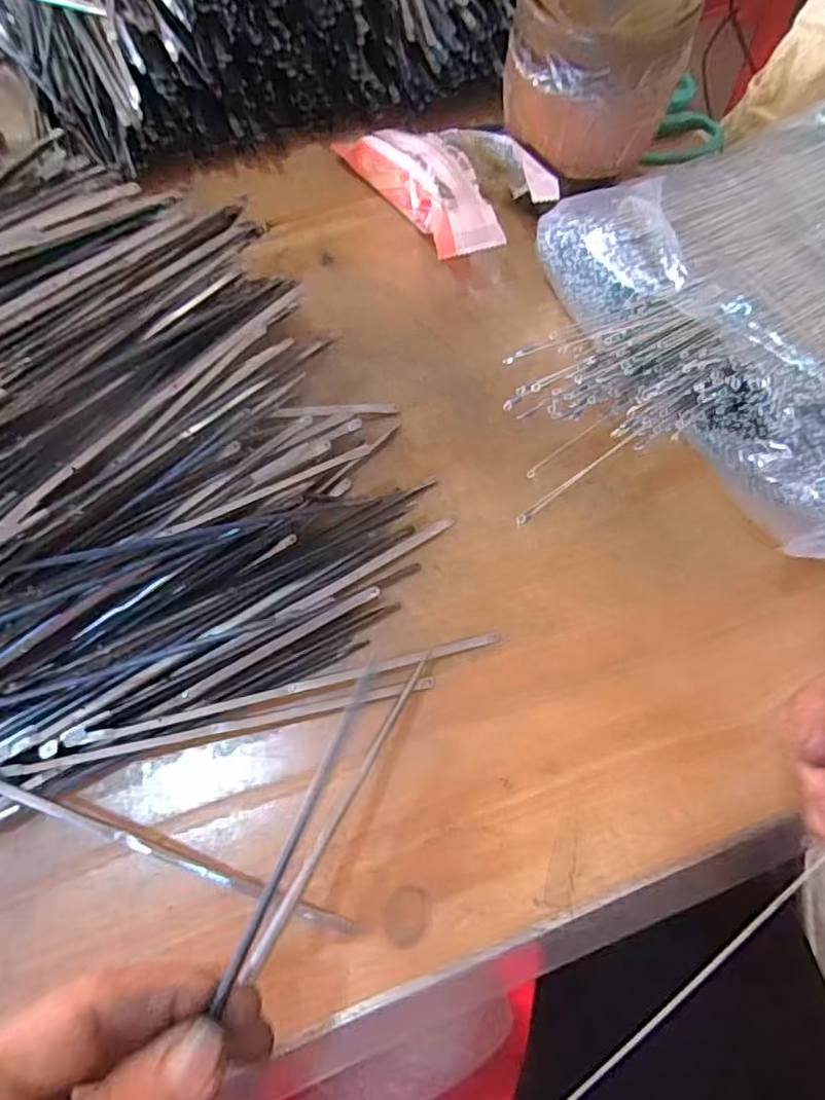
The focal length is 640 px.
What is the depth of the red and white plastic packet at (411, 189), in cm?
36.6
